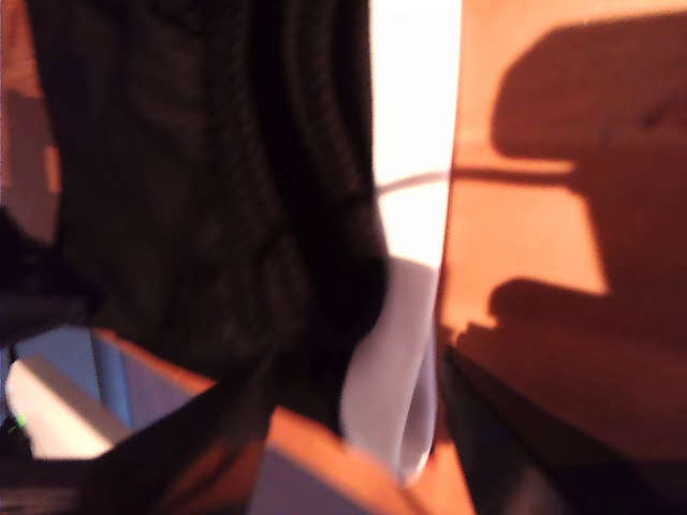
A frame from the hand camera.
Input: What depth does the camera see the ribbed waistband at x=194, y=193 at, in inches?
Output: 8.6 inches.
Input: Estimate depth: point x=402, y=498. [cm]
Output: 17.2 centimeters.
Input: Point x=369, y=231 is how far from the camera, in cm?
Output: 15.7 centimeters.
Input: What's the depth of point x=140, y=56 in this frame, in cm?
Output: 21.7 centimeters.
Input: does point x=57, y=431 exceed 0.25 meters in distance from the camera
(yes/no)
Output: Yes.
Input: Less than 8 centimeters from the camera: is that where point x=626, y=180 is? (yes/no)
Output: No.
